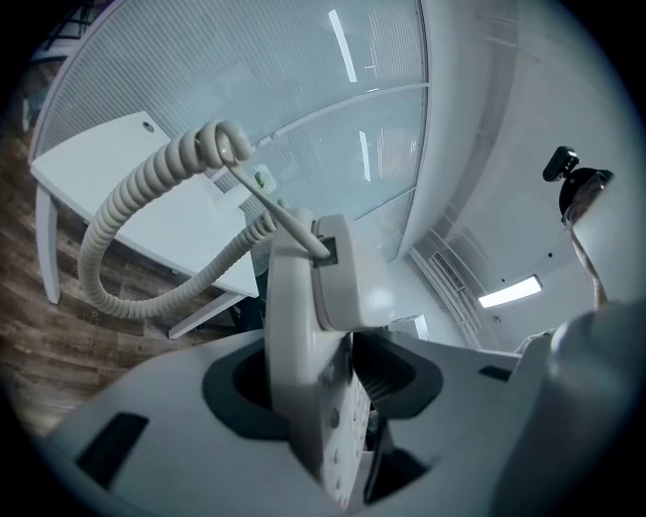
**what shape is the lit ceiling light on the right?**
a long thin rectangle

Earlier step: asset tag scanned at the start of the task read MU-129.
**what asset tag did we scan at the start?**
MU-129

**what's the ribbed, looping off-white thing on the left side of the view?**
It's a coiled cord.

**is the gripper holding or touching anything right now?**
Yes, a white corded telephone is between its dark-padded jaws.

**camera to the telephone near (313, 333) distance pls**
Maybe 5.5 cm.

